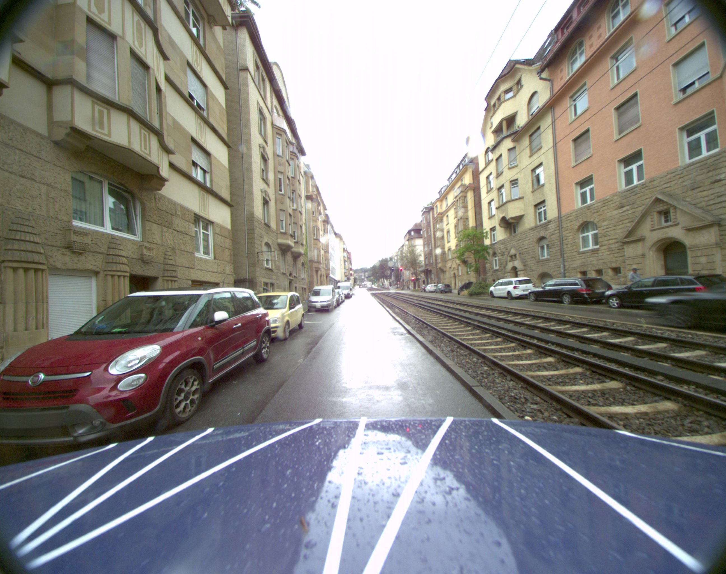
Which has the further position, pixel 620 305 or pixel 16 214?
pixel 620 305

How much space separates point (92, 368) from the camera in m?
2.56

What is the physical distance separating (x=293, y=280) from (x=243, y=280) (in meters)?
8.38

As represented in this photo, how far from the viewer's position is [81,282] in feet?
20.8

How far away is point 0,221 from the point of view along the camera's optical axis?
4.83 meters

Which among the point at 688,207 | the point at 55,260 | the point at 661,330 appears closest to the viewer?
the point at 55,260

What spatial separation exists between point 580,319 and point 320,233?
3441cm

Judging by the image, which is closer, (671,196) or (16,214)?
(16,214)

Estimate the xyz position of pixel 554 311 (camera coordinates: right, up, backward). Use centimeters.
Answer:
(948, -106, -1273)

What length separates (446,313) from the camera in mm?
13779

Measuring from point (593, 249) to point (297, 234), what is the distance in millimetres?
24066

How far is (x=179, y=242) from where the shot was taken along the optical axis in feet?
31.5

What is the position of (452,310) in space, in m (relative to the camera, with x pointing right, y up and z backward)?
(5.31, -1.23, -15.38)

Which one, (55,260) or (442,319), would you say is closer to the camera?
(55,260)

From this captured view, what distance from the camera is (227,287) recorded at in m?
12.7

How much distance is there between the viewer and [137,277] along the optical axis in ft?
25.4

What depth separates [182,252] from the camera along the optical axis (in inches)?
381

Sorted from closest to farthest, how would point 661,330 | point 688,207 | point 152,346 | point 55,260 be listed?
point 152,346
point 55,260
point 661,330
point 688,207

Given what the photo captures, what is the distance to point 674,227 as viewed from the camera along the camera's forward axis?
1302 centimetres

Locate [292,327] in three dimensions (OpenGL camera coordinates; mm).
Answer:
(-2458, -1281, -8711)

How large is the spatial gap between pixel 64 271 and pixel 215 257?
6.15 meters

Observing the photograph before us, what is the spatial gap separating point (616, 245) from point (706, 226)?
15.0 ft

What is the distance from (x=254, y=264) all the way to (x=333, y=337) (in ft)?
33.5
